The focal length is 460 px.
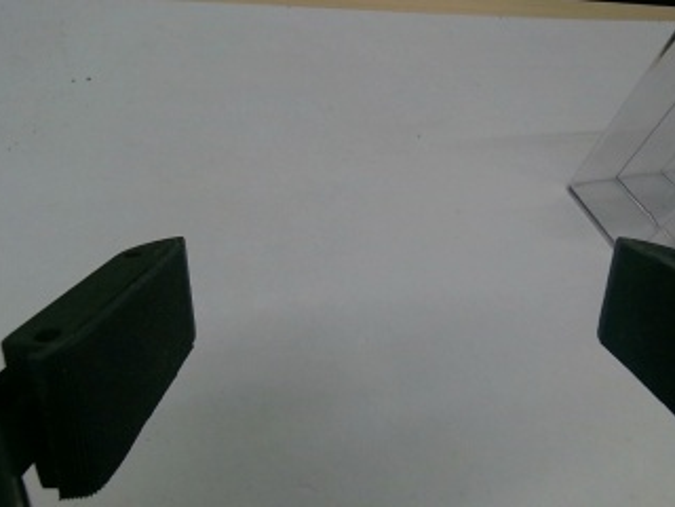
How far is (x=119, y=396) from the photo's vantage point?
0.07 metres

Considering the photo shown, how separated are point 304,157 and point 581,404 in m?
0.19

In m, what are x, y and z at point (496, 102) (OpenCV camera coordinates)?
(0.116, -0.110, 0.326)

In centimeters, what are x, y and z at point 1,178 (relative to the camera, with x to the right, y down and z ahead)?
(-15.6, -3.5, 22.2)

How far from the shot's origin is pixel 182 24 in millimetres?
330

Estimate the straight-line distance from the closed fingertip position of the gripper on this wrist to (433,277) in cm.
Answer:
11.4

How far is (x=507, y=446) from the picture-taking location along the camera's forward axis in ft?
0.57

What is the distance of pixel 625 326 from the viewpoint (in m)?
0.09

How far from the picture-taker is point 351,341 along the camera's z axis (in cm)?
19.4

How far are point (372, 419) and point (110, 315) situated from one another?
12.7 centimetres

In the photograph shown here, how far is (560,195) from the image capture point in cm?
27.4

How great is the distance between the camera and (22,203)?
0.21 m

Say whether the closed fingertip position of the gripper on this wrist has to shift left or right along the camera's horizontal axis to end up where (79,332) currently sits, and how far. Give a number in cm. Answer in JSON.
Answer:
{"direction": "left", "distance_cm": 5.2}

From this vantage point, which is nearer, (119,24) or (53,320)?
(53,320)

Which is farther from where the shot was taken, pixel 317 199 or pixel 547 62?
pixel 547 62

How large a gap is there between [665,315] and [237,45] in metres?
0.32

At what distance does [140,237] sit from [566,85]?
335 millimetres

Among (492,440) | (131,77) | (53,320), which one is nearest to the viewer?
(53,320)

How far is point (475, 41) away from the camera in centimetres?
38.1

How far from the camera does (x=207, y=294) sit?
7.82 inches

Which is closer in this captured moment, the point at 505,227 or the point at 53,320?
the point at 53,320

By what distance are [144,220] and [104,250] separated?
0.02 meters

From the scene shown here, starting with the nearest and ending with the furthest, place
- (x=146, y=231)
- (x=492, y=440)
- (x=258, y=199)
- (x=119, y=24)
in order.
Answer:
(x=492, y=440) → (x=146, y=231) → (x=258, y=199) → (x=119, y=24)

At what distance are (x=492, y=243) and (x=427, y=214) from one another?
38mm

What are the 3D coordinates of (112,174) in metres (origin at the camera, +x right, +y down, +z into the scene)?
(-0.111, -0.039, 0.233)

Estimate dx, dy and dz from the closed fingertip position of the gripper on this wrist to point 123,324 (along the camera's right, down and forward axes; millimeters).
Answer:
(-50, 9, -38)

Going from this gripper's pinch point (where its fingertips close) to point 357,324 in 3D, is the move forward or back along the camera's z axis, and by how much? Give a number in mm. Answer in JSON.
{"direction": "forward", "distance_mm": 89}
